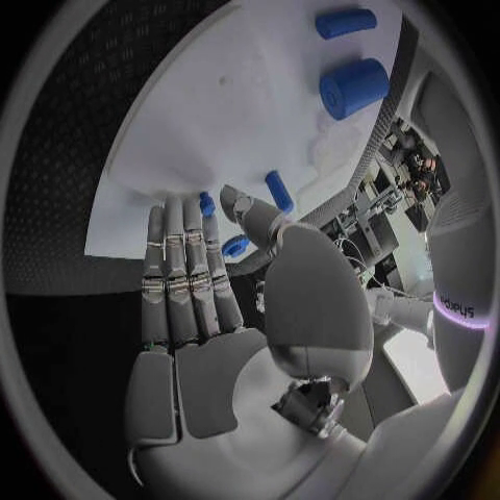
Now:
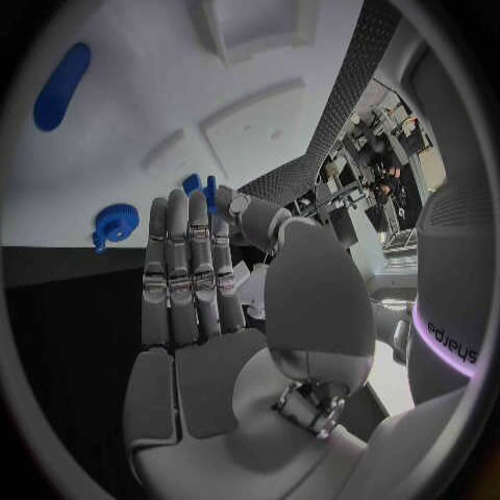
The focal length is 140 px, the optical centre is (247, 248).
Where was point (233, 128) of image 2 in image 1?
[311, 189]
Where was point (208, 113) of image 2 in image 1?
[301, 185]
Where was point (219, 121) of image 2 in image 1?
[305, 188]
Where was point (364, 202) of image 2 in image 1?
[403, 203]
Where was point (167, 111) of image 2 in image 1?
[286, 188]
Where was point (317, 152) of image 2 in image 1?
[354, 181]
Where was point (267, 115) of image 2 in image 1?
[327, 179]
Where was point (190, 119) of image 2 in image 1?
[293, 189]
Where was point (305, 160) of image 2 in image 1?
[346, 189]
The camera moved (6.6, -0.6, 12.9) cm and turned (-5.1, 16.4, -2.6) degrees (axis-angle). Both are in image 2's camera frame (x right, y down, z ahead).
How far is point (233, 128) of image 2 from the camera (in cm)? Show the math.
In image 1: (311, 189)
Lens distortion: too large to triangulate
Depth by eye: about 12.5 cm
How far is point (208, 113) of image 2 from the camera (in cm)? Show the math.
In image 1: (301, 185)
Lens distortion: too large to triangulate
Depth by eye: about 10.0 cm
